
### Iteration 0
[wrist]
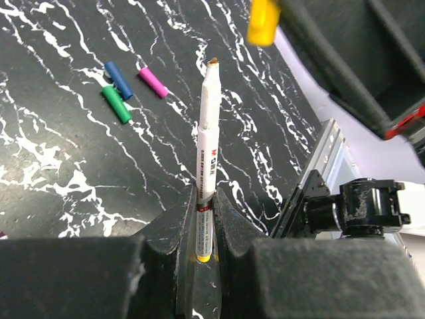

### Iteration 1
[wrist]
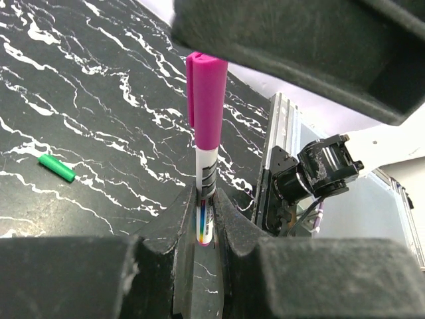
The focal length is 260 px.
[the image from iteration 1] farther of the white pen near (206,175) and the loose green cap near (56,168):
The loose green cap
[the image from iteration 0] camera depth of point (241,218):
0.10 m
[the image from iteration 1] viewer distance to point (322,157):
0.40 m
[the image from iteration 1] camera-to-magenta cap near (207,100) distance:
0.09 m
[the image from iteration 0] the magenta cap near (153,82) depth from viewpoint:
0.31 m
